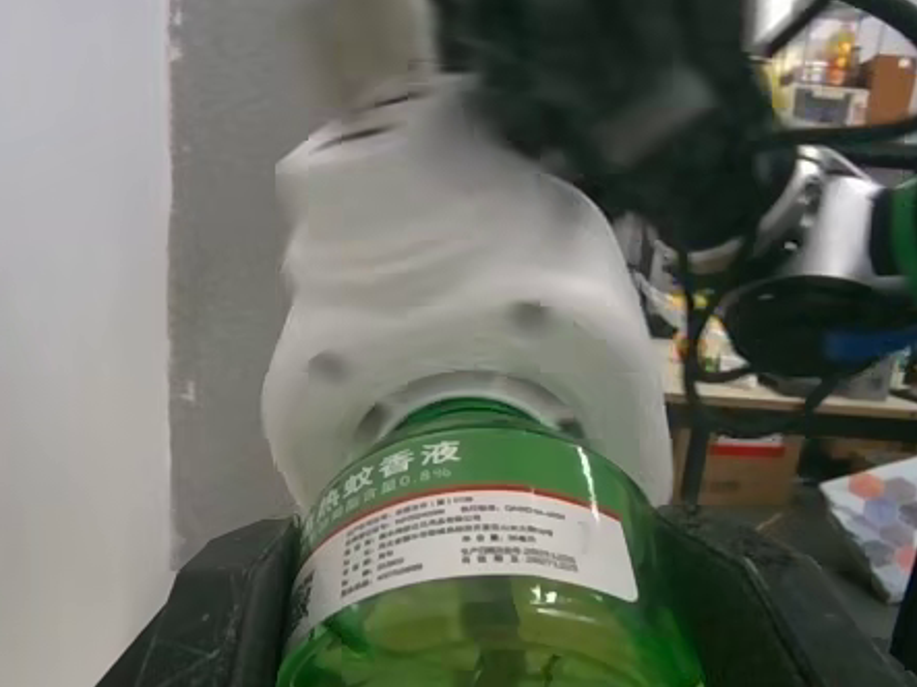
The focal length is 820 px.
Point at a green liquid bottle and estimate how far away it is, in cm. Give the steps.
Pixel: (433, 673)
Edges: (292, 619), (673, 619)
Size in the image = 673 - 292 = 381 px
True size ≈ 3.5 cm
Distance from the camera = focal length × true size / size in the image = 820 × 3.5 / 381 = 7.5 cm
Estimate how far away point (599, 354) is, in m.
0.113
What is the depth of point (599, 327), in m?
0.112
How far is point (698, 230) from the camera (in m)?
0.293
